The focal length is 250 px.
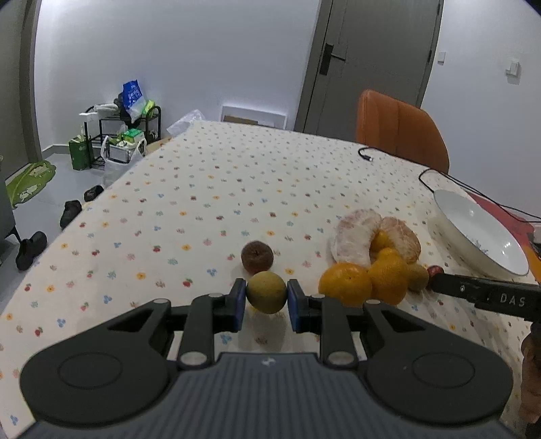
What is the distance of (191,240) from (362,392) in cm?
19.0

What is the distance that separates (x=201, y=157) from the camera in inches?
13.91

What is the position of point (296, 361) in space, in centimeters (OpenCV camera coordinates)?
(0.7, 3.5, 5.8)

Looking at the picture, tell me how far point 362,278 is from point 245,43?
1.704 metres

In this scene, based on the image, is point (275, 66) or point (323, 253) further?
point (275, 66)

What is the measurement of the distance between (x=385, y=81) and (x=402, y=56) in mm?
252

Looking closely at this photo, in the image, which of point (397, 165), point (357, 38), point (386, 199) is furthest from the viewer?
point (357, 38)

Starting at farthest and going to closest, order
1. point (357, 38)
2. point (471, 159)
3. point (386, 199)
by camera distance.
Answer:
point (357, 38) > point (471, 159) > point (386, 199)

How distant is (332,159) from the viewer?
0.443m

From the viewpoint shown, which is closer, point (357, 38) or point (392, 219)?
point (392, 219)

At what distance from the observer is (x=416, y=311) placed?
184 millimetres

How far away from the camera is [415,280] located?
0.647ft

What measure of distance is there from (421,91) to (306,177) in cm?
172.9

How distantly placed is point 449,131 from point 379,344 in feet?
5.326

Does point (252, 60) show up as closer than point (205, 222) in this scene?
No

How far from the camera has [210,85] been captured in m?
1.500

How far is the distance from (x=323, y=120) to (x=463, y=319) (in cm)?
166.3

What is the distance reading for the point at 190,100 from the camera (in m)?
1.559

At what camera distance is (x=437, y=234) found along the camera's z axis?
29.6 cm

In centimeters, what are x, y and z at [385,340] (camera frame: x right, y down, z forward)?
(3.5, 3.5, 6.4)

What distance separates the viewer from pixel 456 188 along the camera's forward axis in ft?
1.692

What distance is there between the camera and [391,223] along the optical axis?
26.6 cm

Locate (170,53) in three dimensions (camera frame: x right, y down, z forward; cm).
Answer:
(-67.8, -119.4, 134.9)
